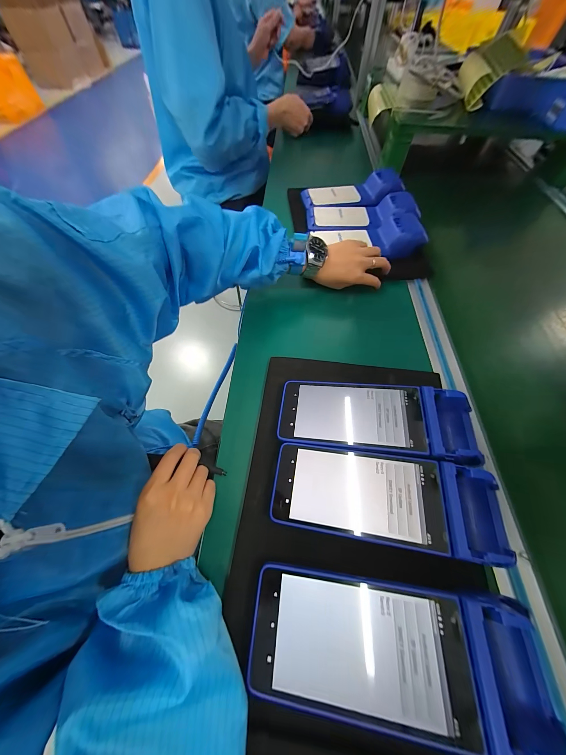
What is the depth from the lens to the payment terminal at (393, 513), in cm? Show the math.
Edges: (275, 479), (503, 523)
Actual span across the view: about 23.8 cm
Span in pixels = sqrt((503 - 275)^2 + (523 - 479)^2) = 232 px
Focal length: about 240 px
Depth = focal length * actual span / span in pixels = 240 * 23.8 / 232 = 24.6 cm
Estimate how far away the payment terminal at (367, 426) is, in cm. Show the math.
Edges: (280, 407), (474, 434)
Actual span across the view: about 23.3 cm
Span in pixels = sqrt((474 - 280)^2 + (434 - 407)^2) = 196 px
Depth = focal length * actual span / span in pixels = 240 * 23.3 / 196 = 28.5 cm
